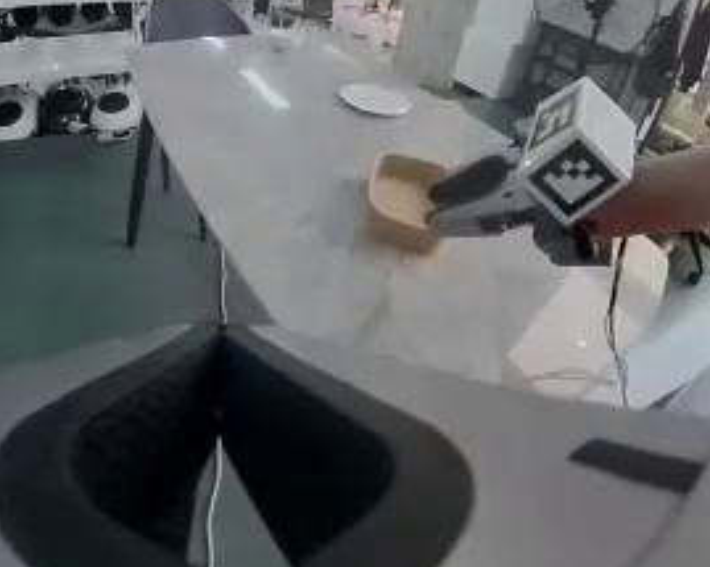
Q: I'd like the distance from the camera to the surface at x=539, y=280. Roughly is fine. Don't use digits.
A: twenty-two inches
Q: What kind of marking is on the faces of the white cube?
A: The cube has black-and-white square, pixel-like marker patterns on its faces.
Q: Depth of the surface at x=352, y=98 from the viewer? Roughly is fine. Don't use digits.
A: thirty-one inches
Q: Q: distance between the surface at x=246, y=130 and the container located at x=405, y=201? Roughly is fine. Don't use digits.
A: twelve inches
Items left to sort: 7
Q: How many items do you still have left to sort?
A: 7 items
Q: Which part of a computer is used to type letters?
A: The keyboard
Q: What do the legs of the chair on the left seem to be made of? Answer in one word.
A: Metal
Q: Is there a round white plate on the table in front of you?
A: Yes, a round white plate is lying on the table.
